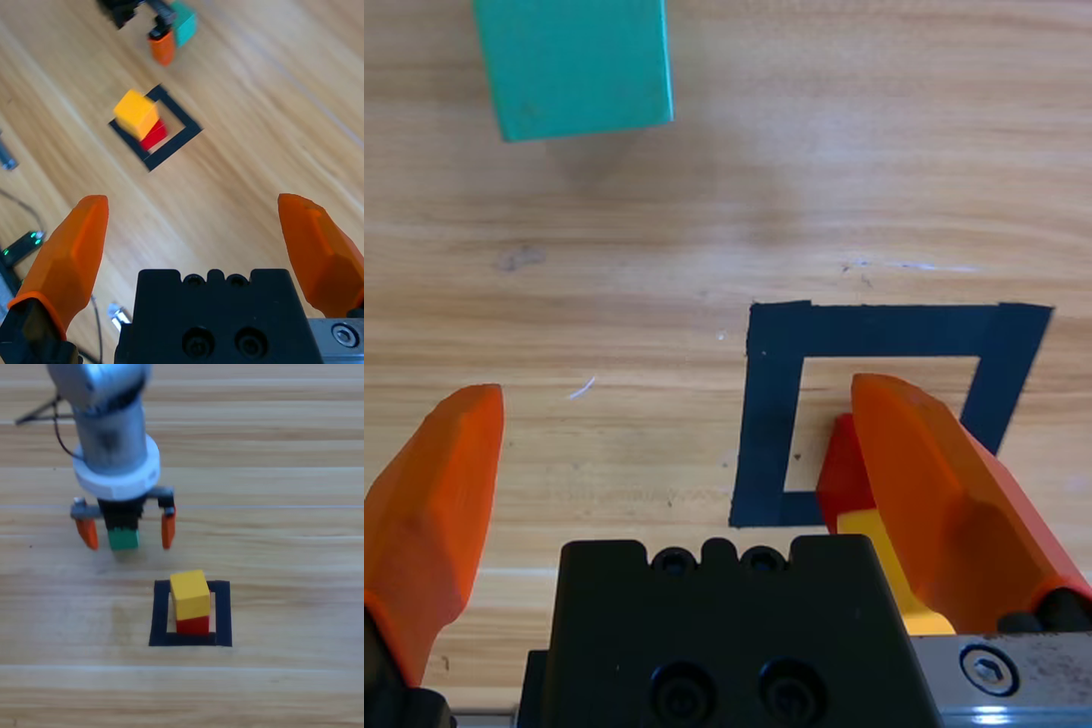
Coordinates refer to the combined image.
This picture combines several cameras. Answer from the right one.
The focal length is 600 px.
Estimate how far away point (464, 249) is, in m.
0.192
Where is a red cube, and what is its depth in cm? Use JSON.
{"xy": [843, 475], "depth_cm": 21.6}
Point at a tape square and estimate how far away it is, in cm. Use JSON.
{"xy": [772, 411], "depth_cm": 22.3}
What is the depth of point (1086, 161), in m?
0.176
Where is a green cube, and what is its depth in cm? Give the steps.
Pixel: (570, 64)
Opposite edges: (485, 71), (669, 59)
Size in the image = √((669 - 485)² + (71 - 59)²) = 184 px
True size ≈ 4.0 cm
Distance = focal length × true size / size in the image = 600 × 4.0 / 184 = 13.0 cm
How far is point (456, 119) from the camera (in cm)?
17.2
